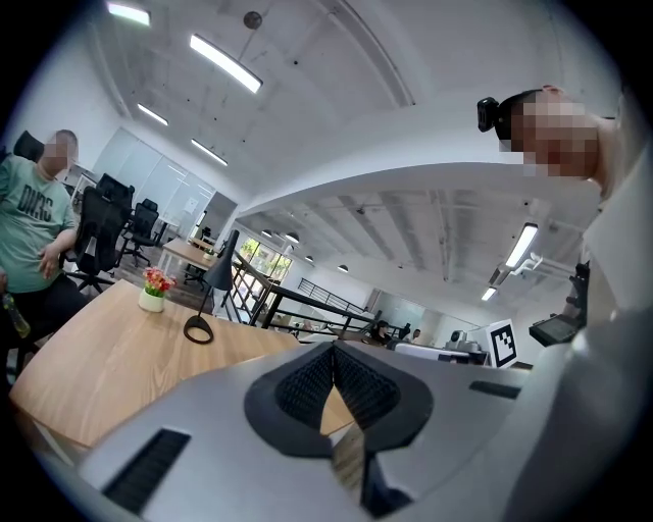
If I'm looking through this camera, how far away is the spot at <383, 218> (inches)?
144.8
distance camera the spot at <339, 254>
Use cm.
688.7
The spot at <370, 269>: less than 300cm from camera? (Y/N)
N
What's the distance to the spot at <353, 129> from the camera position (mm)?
1870
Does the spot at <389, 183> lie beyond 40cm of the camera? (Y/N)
Y
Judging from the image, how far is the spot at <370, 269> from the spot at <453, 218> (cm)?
411.0
